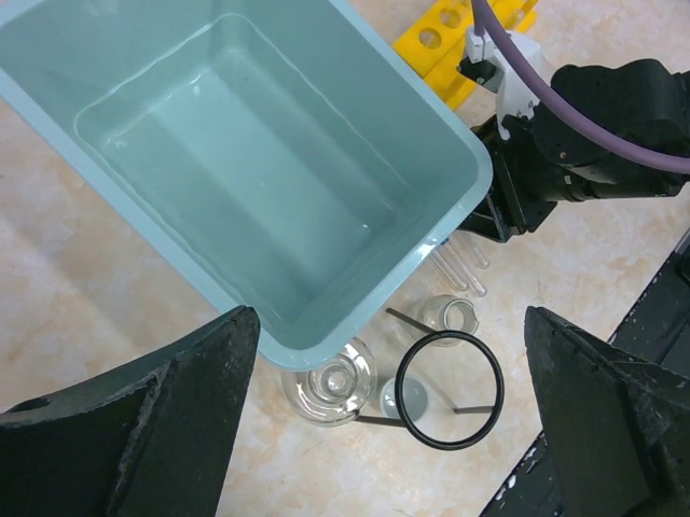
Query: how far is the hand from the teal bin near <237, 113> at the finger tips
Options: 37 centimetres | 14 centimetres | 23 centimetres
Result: 37 centimetres
